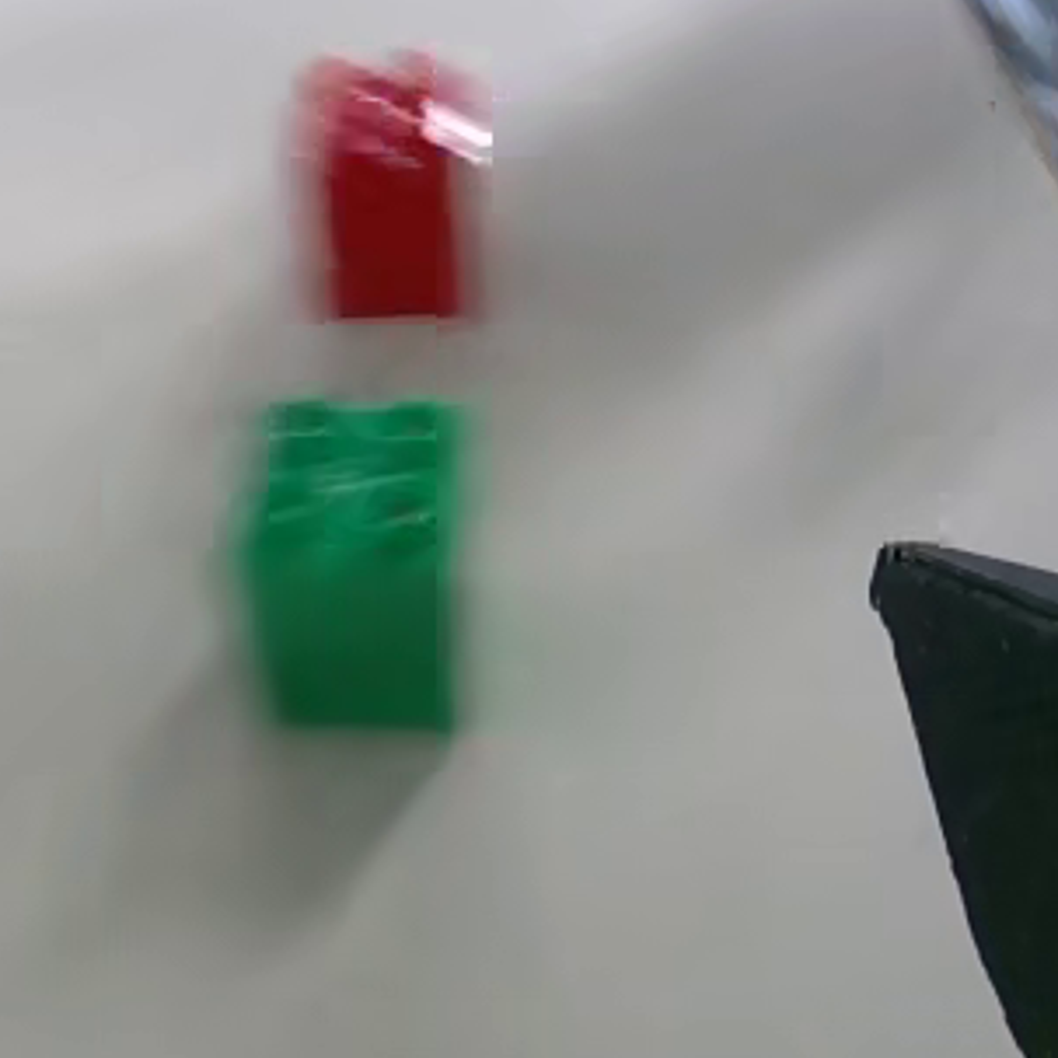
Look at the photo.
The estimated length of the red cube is five centimetres.
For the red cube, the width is three centimetres.
